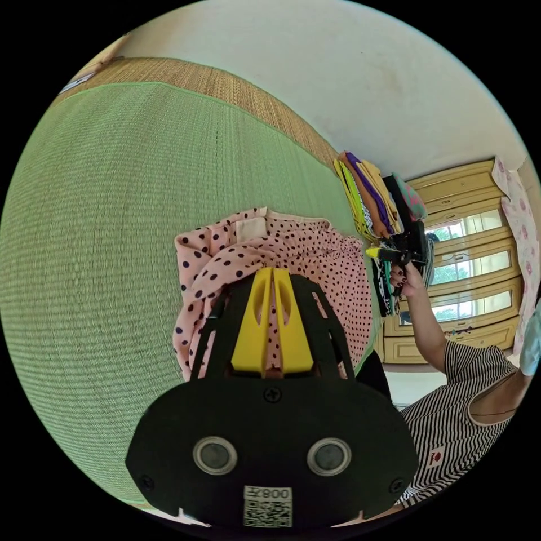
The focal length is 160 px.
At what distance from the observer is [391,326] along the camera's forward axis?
1341 mm

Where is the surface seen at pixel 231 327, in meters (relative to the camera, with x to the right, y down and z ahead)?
(-0.021, 0.027, 0.078)

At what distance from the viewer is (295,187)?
33.0cm

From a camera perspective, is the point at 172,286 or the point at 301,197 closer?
the point at 172,286

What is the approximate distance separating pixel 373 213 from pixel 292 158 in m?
0.429

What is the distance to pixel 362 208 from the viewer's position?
0.591 metres

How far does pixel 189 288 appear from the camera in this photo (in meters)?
0.145

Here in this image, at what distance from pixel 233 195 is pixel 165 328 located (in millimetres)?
198

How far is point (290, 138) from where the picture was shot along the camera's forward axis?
0.366 m

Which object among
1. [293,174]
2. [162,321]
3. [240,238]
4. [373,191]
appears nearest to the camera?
[162,321]

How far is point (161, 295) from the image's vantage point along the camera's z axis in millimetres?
139

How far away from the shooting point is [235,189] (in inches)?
8.60

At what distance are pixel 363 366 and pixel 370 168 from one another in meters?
0.808

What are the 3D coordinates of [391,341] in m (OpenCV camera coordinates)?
(1.272, 0.702, 1.335)

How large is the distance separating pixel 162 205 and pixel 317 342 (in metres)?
0.202

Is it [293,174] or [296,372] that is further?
[293,174]

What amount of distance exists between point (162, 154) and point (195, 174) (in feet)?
0.191

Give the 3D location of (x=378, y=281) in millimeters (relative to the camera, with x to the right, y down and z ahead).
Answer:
(523, 28, 686)

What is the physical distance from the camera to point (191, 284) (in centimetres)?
14.5

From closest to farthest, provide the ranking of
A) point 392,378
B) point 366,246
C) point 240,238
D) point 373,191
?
point 240,238, point 373,191, point 366,246, point 392,378

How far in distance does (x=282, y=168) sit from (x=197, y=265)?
0.299m

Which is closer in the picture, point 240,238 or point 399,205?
point 240,238

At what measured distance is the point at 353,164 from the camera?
54.7cm
